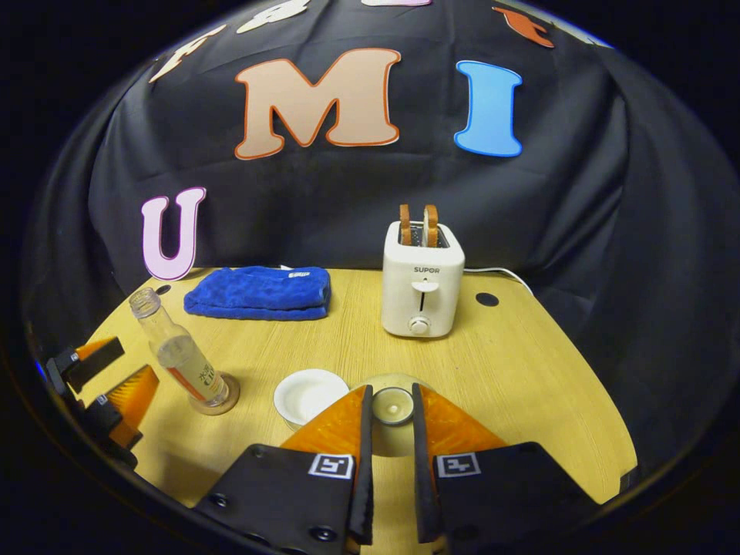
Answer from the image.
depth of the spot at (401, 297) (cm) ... 37
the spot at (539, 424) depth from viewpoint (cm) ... 21
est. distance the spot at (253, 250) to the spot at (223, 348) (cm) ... 37
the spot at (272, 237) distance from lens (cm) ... 63
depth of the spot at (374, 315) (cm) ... 48
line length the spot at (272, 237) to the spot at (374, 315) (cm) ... 38
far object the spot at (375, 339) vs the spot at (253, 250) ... spot at (253, 250)
